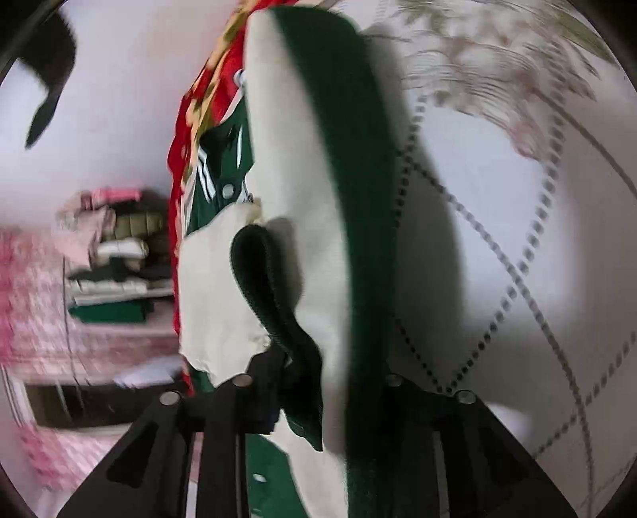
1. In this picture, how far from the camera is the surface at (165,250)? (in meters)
About 1.579 meters
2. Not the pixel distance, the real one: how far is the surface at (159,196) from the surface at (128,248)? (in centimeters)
About 41.6 centimeters
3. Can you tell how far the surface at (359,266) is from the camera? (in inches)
About 3.2 inches
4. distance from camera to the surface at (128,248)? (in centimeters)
About 114.6 centimeters
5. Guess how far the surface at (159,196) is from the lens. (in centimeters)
About 132.9 centimeters
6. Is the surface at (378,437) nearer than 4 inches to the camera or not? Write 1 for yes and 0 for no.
1
